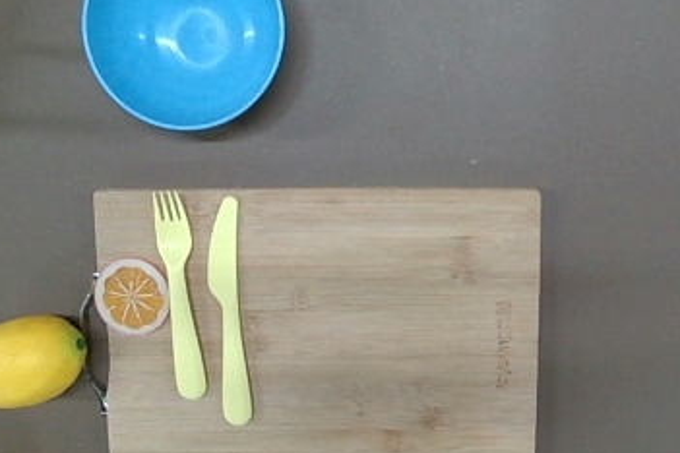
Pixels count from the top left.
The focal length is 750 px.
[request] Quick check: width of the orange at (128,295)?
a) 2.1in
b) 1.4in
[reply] a)
